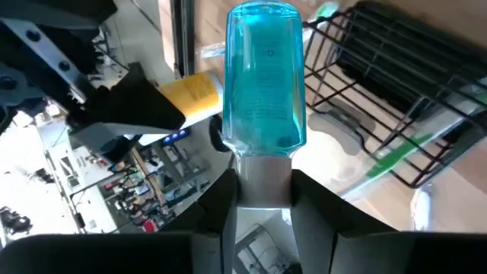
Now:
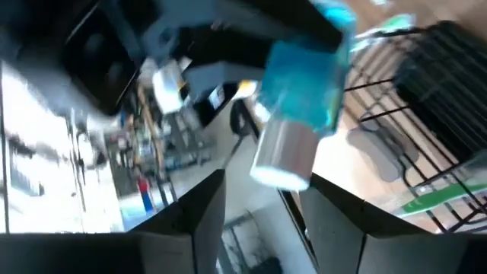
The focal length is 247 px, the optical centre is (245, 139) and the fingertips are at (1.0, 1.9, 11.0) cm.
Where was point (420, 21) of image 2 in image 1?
[342, 5]
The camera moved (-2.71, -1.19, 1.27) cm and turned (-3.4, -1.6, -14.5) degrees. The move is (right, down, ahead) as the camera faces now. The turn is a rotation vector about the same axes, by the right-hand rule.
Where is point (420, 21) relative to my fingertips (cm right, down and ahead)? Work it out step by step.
In image 1: (342, 5)
Lens distortion: small
Corrected for the turn = (342, 5) rotated by (3.4, 1.6, 14.5) degrees = (387, 15)
Parallax in x = 387 - 420 = -33 px
Pixels from centre = 387 - 245 = 142 px
Depth = (focal length * move right - pixels from centre * move ahead) / parallax = (247 * (-2.71) - 142 * 1.27) / (-33) = (-669.37 - 180.34) / (-33) = -849.71 / (-33) = 25.7 cm
Right of the camera ~ 18.5 cm
Down from the camera ~ -12.4 cm
From the fingertips = (right, down, depth) - fingertips = (18.5, -12.4, 25.7) - (1.0, 1.9, 11.0) = (17.5, -14.3, 14.7) cm
Would closing now pinch that exact spot? no
